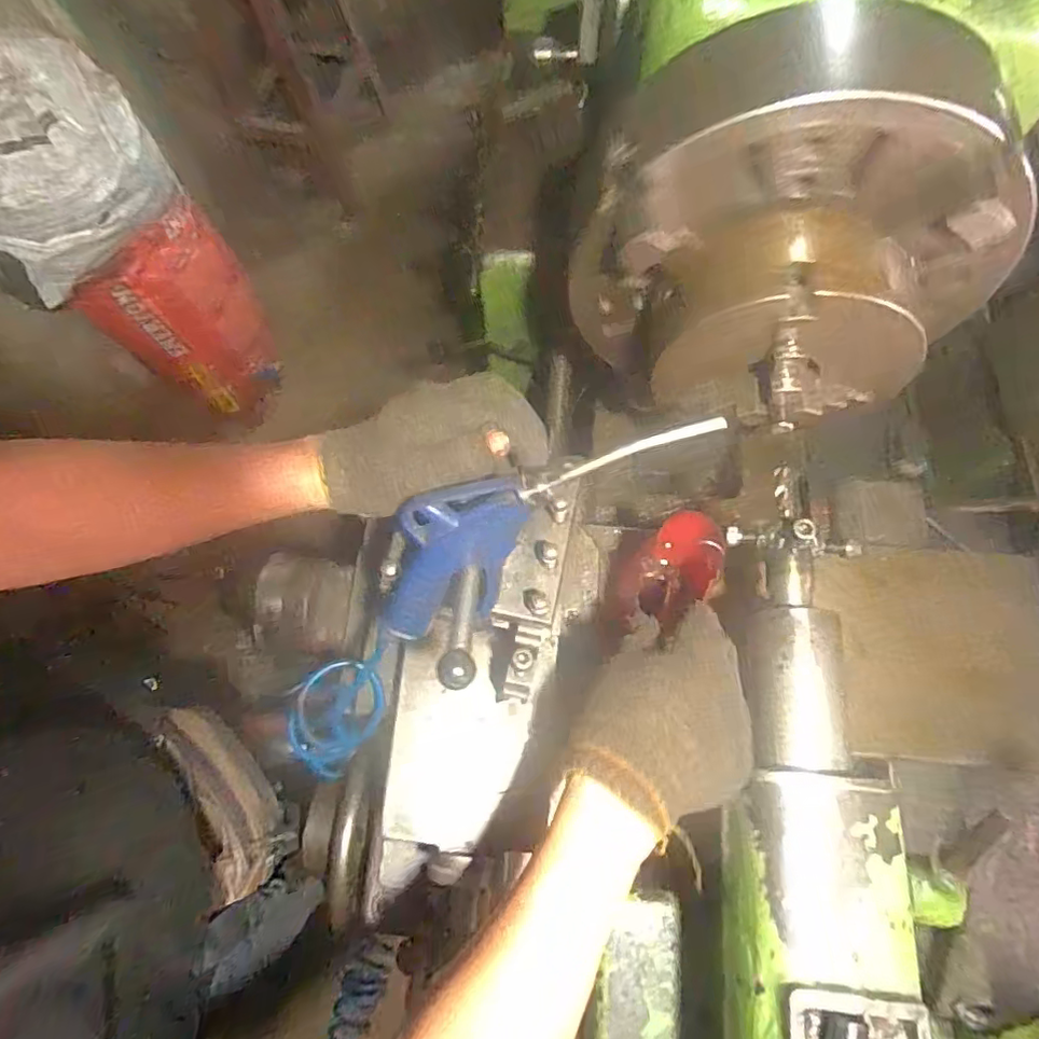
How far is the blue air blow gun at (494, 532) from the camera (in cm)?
39.1
